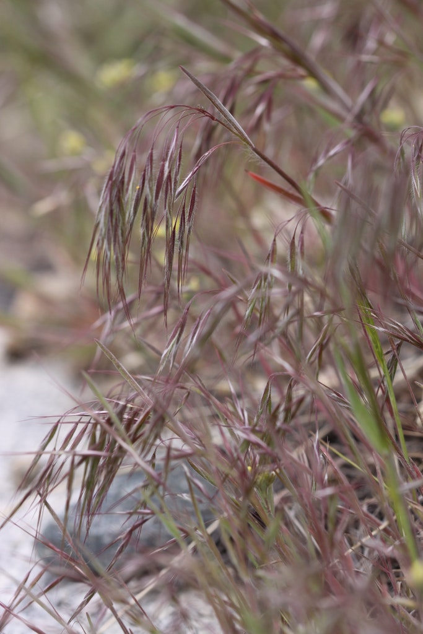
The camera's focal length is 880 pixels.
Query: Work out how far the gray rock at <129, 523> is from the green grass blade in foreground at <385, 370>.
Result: Roughly 11.2cm
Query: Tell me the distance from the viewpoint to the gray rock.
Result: Roughly 29.8cm
